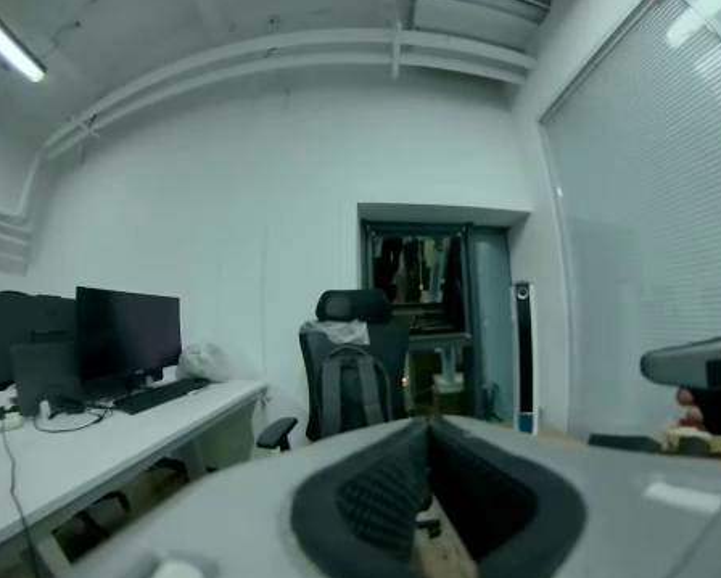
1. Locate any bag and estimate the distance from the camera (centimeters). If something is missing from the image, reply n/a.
x=348, y=388, 87cm
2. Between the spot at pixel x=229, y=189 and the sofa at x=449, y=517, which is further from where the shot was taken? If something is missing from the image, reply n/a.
n/a
